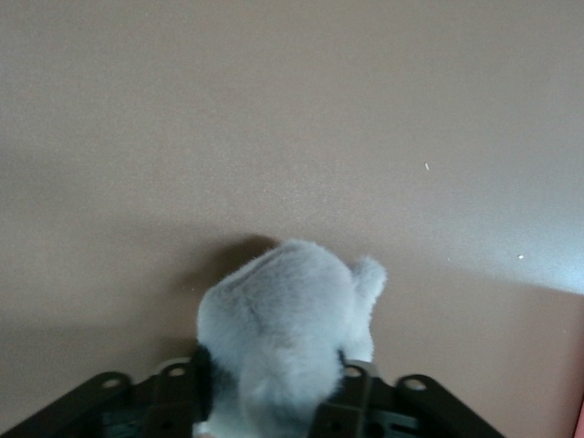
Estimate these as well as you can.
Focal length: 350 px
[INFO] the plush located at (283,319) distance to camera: 12cm
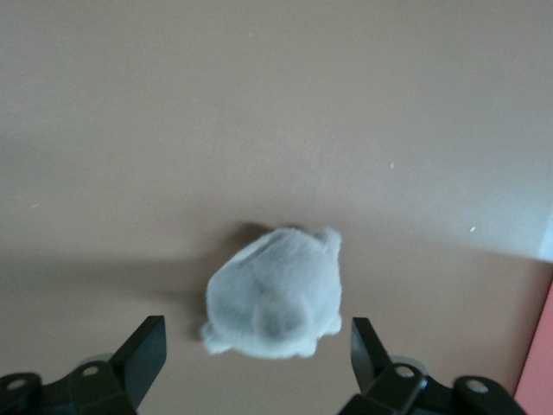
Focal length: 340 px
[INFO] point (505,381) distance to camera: 41cm
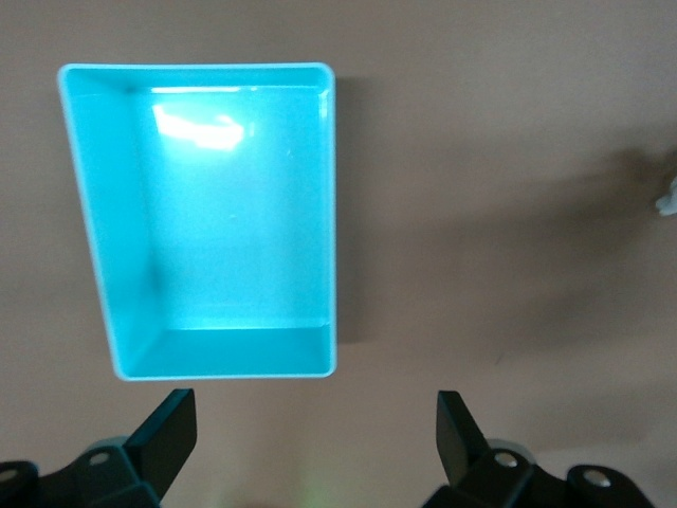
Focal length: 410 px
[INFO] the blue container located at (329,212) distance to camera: 42cm
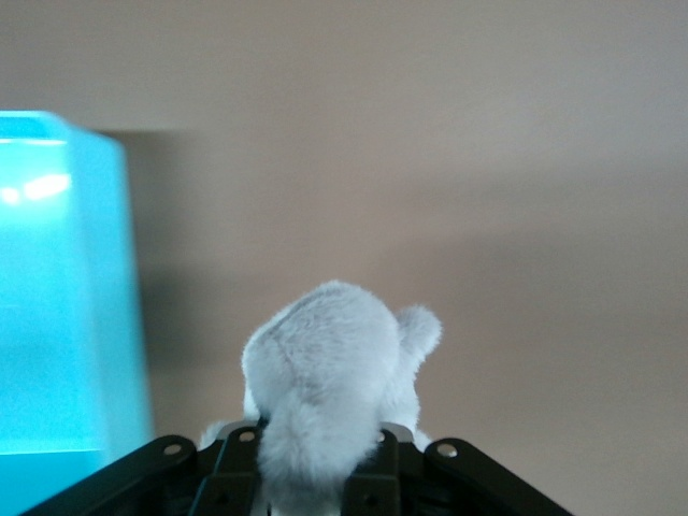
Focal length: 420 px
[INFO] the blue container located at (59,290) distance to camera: 37cm
